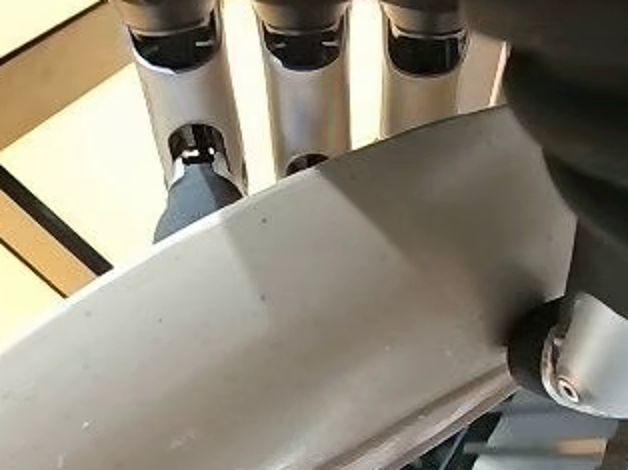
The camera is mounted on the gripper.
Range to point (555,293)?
0.107 m.
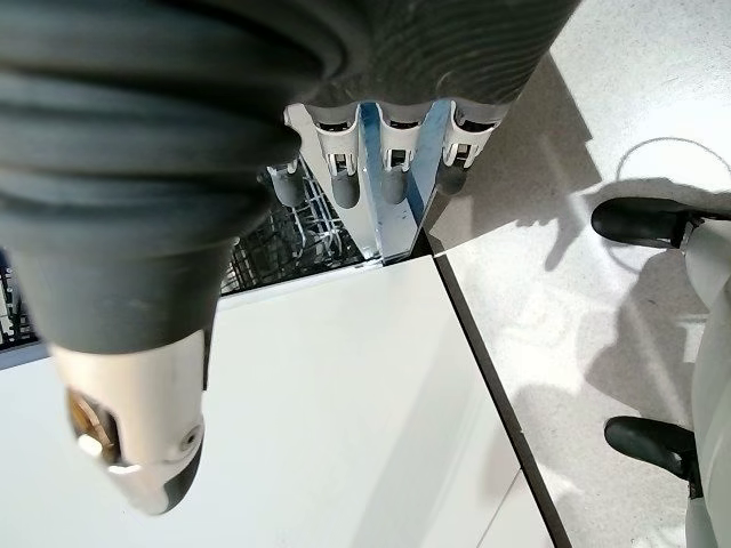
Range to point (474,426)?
0.606 m.
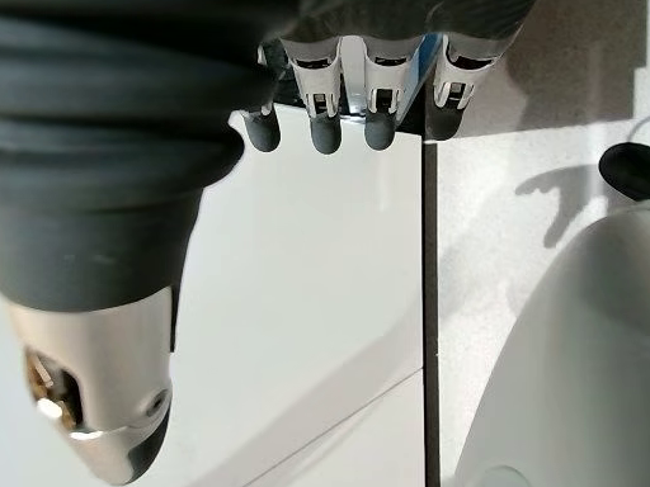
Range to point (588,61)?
0.575 m.
